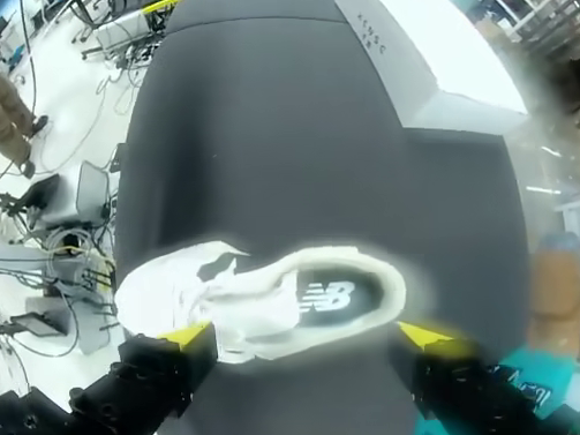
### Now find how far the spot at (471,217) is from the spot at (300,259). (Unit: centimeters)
30.4

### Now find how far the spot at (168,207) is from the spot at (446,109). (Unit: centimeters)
39.3

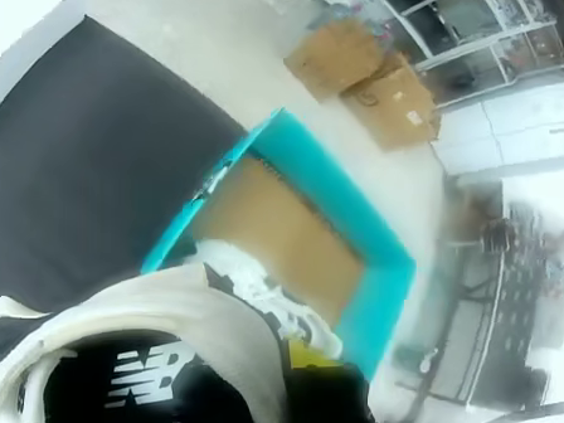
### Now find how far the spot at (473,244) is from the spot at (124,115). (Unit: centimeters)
277.6

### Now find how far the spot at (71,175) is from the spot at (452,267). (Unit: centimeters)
321.3

